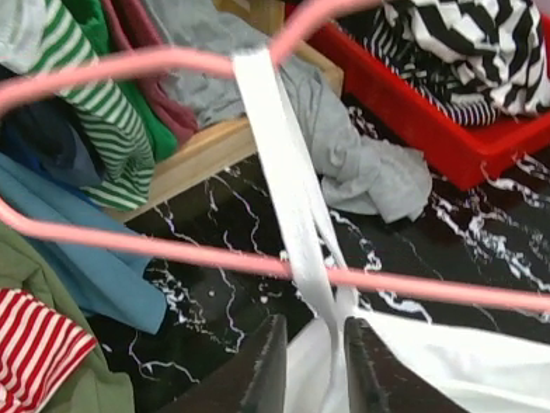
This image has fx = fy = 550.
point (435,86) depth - 25.1 in
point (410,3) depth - 23.8 in
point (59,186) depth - 17.7 in
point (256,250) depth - 21.6 in
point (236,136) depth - 23.7 in
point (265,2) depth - 26.4 in
